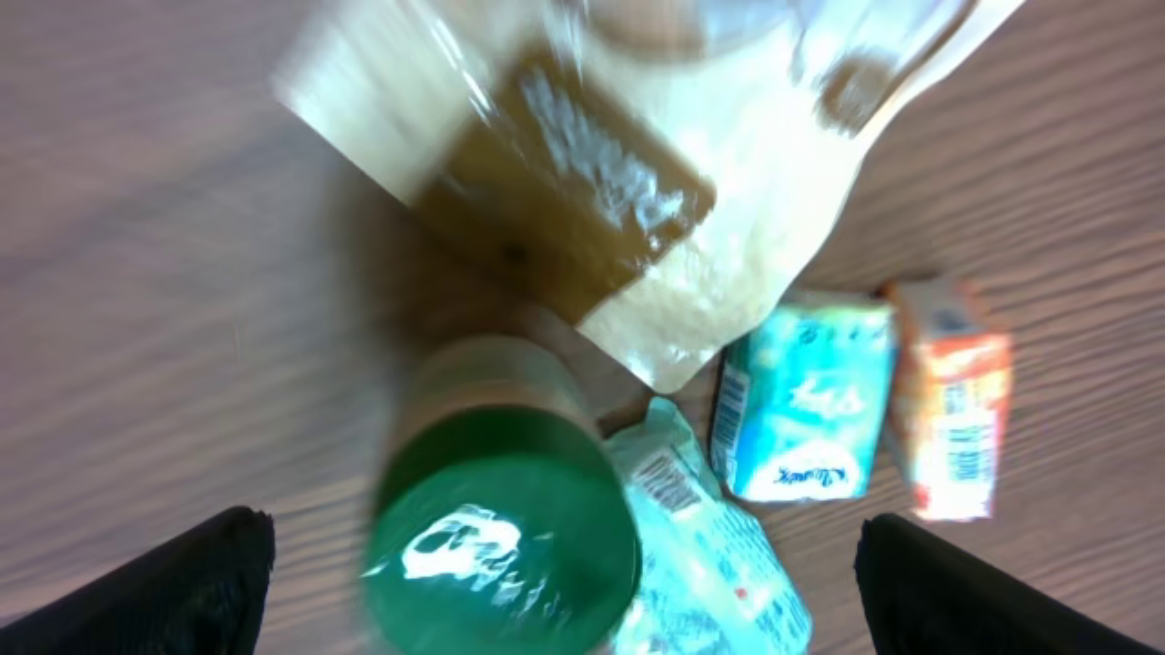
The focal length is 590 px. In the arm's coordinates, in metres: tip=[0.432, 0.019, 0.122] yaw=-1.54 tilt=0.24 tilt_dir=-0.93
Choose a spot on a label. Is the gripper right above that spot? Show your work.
Label: at (565, 201)
Spot straight below the gripper: (537, 413)
Error right in the picture ≈ 0.015 m
Error up in the picture ≈ 0.046 m
Picture right, in the arm's axes = (cos(yaw), sin(yaw)) = (cos(-1.54), sin(-1.54)) = (0.031, -1.000)
Picture up, in the arm's axes = (-sin(yaw), cos(yaw)) = (1.000, 0.031)
Move = error right × picture right + error up × picture up = 0.015 × (0.031, -1.000) + 0.046 × (1.000, 0.031) = (0.046, -0.014) m
Goal = tip + move = (0.432, 0.019) + (0.046, -0.014) = (0.478, 0.005) m
Distance to move = √(0.046² + (-0.014)²) = 0.048 m
Lined up (within 0.02 m)? 0.048 ≥ 0.02, so no
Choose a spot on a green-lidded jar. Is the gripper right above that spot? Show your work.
Green-lidded jar: at (503, 539)
Spot straight below the gripper: (537, 413)
Error right in the picture ≈ -0.010 m
Error up in the picture ≈ -0.024 m
Picture right, in the arm's axes = (cos(yaw), sin(yaw)) = (cos(-1.54), sin(-1.54)) = (0.031, -1.000)
Picture up, in the arm's axes = (-sin(yaw), cos(yaw)) = (1.000, 0.031)
Move = error right × picture right + error up × picture up = -0.010 × (0.031, -1.000) + (-0.024) × (1.000, 0.031) = (-0.024, 0.009) m
Goal = tip + move = (0.432, 0.019) + (-0.024, 0.009) = (0.408, 0.028) m
Distance to move = √((-0.024)² + 0.009²) = 0.026 m
Lined up (within 0.02 m)? 0.026 ≥ 0.02, so no
